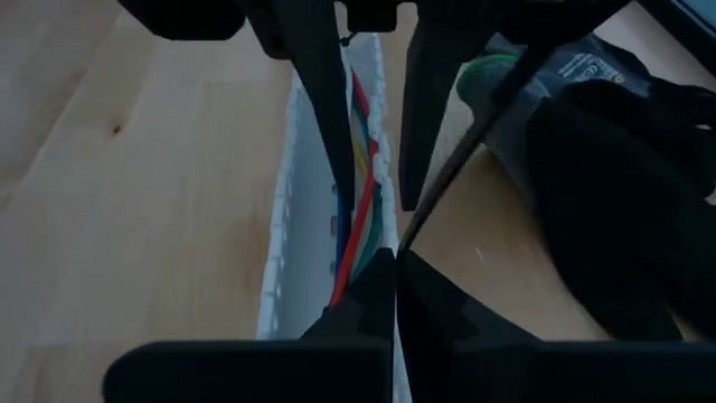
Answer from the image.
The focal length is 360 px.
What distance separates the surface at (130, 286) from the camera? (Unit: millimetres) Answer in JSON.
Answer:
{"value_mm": 175}
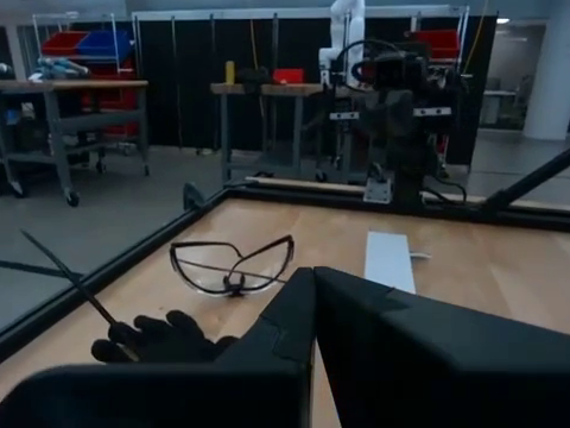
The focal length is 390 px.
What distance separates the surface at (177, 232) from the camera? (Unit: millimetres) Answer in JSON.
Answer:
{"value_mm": 628}
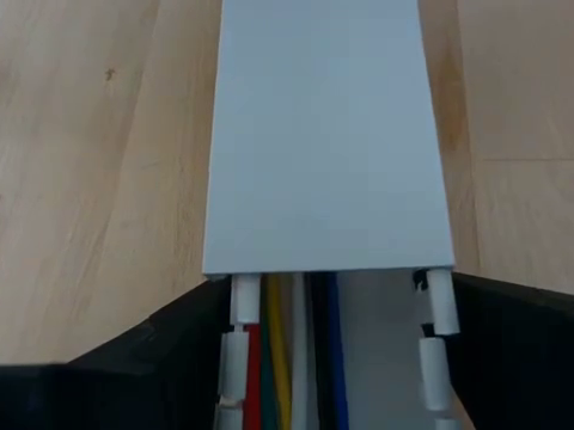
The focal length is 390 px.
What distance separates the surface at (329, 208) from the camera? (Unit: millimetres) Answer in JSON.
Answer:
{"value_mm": 85}
